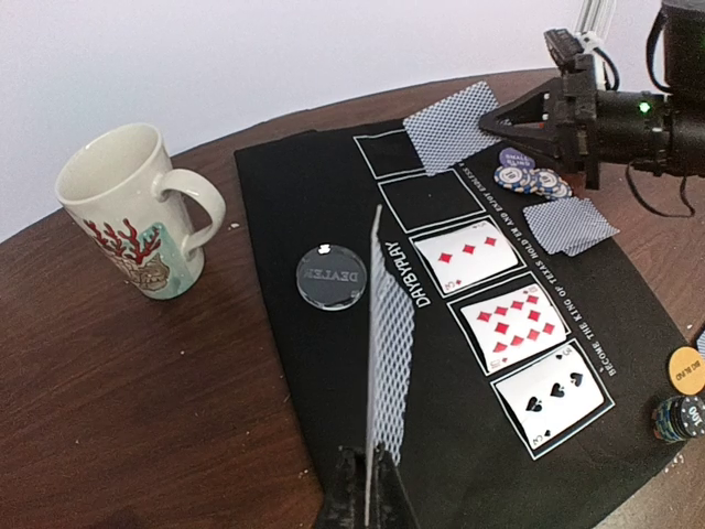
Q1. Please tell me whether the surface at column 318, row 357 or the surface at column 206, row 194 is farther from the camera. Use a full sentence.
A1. Comparing the surface at column 318, row 357 with the surface at column 206, row 194, the object at greater depth is the surface at column 318, row 357.

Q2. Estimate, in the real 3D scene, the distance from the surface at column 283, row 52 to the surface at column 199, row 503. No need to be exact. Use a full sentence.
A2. The direct distance between the surface at column 283, row 52 and the surface at column 199, row 503 works out to 498mm.

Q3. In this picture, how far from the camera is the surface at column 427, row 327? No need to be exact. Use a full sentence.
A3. From the lens, the surface at column 427, row 327 is about 296mm away.

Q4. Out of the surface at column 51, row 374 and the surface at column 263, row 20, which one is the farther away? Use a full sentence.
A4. Of the surface at column 51, row 374 and the surface at column 263, row 20, the one farther from the camera is the surface at column 263, row 20.

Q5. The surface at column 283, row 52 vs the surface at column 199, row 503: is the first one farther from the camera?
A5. yes

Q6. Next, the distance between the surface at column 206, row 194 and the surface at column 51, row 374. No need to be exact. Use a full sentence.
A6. Measured point to point, the surface at column 206, row 194 and the surface at column 51, row 374 are 245mm apart.

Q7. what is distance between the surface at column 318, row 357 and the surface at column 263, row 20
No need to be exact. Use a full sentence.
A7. As the crow flies, the surface at column 318, row 357 to the surface at column 263, row 20 is 400mm.

